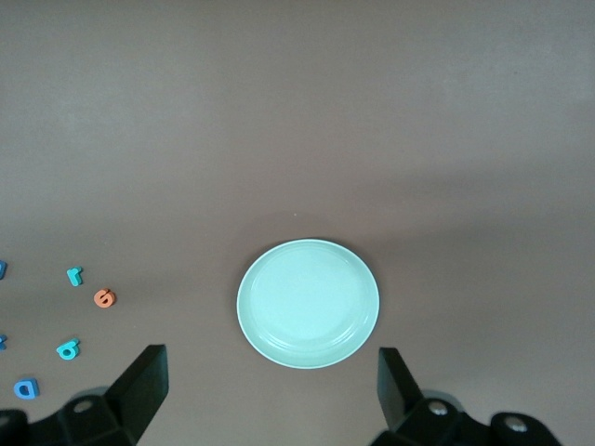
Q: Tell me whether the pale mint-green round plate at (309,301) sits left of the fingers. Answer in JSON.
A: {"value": false}
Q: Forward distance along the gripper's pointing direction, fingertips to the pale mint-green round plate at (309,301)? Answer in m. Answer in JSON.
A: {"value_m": 0.347}
